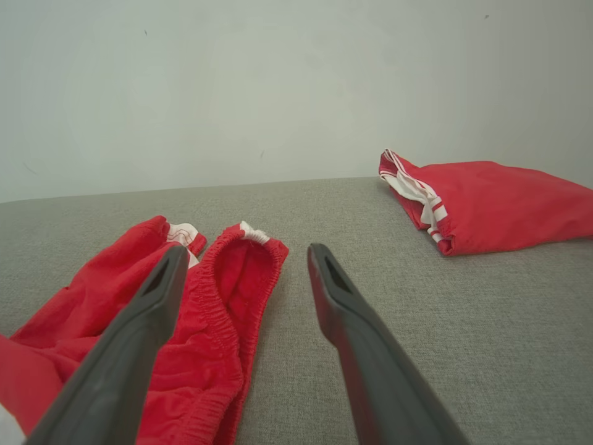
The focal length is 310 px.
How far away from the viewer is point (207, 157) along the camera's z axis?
0.616m

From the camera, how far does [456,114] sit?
0.572 m

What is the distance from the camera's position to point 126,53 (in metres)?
0.535

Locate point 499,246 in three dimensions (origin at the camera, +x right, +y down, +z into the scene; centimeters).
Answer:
(17.1, 2.1, 27.5)

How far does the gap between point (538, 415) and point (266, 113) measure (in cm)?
54.8

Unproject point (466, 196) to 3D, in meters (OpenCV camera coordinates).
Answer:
(0.160, -0.024, 0.311)

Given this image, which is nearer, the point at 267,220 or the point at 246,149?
the point at 267,220

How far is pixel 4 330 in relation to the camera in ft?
0.698

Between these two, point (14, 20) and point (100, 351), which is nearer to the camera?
point (100, 351)

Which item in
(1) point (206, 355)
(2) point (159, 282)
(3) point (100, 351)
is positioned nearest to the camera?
(3) point (100, 351)

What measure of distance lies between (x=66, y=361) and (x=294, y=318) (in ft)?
0.476

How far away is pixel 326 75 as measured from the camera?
1.805 ft

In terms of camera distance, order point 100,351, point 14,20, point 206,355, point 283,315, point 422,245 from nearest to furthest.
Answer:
point 100,351
point 206,355
point 283,315
point 422,245
point 14,20

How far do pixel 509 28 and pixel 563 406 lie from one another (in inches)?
21.90

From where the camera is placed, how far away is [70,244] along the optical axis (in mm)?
316

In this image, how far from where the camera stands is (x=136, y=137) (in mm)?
600

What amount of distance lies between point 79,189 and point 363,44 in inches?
25.73

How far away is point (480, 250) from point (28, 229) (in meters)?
0.511

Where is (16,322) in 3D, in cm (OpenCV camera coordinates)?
(-23.6, 8.4, 21.9)

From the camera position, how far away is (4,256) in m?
0.300

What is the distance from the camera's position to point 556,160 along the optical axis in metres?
0.598

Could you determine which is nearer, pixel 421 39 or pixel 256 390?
pixel 256 390

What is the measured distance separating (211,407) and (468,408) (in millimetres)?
139
